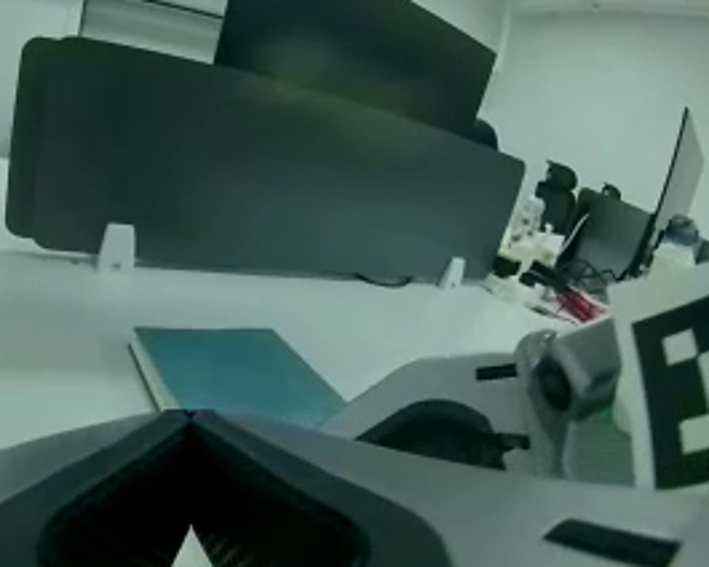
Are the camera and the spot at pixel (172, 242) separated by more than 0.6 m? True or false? false
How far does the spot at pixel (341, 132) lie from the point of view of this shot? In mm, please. 508 mm
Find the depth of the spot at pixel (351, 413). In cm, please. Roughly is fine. 18 cm
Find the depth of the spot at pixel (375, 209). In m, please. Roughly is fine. 0.60 m
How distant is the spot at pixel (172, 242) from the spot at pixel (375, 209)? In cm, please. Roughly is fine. 30 cm
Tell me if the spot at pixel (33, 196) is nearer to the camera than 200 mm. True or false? false
